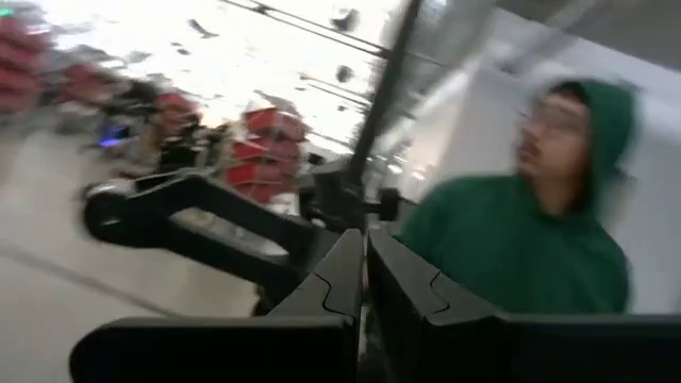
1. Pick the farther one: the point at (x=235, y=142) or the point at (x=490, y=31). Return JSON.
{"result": "point at (x=235, y=142)"}
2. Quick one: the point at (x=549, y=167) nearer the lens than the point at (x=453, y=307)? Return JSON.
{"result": false}
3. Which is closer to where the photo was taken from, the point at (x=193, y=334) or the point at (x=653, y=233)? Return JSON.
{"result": "point at (x=193, y=334)"}
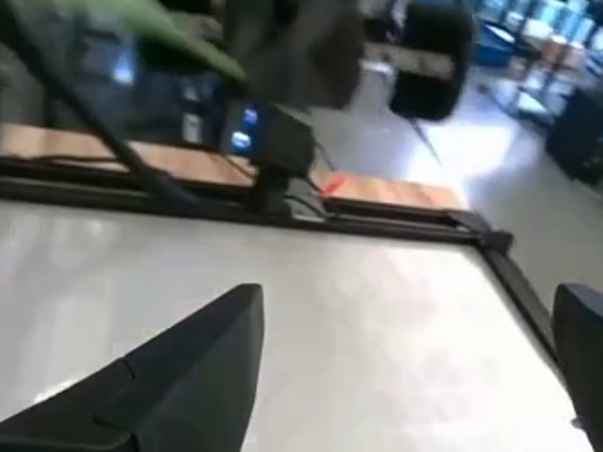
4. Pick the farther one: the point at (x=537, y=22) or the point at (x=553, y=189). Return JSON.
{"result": "point at (x=537, y=22)"}
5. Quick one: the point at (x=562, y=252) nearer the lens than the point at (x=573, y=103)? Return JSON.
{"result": true}
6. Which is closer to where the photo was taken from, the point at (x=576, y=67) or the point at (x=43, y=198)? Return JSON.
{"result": "point at (x=43, y=198)"}
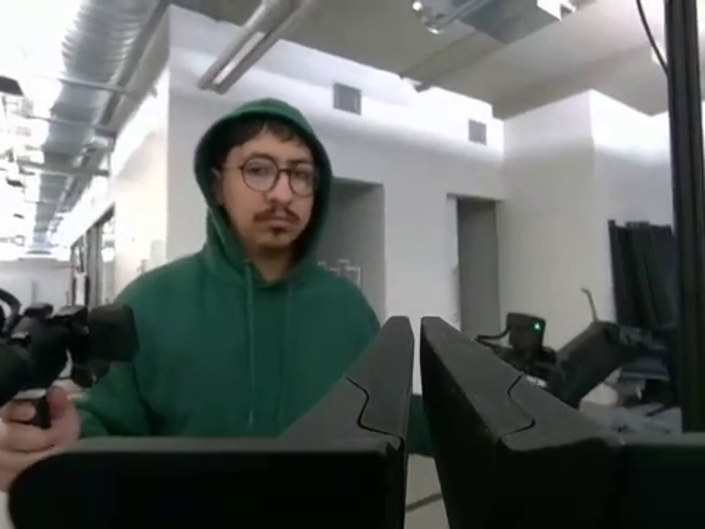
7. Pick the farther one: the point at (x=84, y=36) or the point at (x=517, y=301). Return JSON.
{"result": "point at (x=517, y=301)"}
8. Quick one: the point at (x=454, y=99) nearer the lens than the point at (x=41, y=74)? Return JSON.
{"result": false}
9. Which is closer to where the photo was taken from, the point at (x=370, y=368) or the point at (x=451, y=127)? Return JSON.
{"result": "point at (x=370, y=368)"}
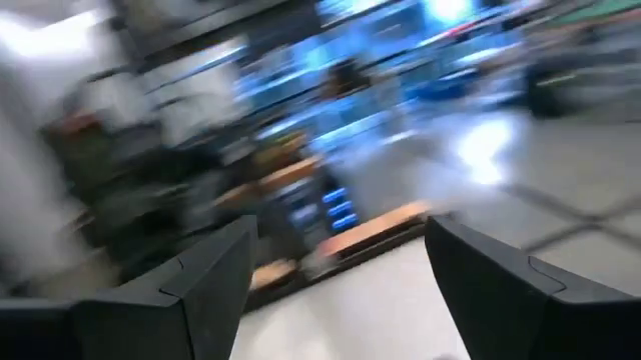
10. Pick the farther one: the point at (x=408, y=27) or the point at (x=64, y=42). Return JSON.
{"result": "point at (x=408, y=27)"}
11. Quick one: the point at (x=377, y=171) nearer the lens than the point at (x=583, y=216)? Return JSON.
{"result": false}
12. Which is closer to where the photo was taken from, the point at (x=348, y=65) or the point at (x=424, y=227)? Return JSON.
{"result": "point at (x=424, y=227)"}
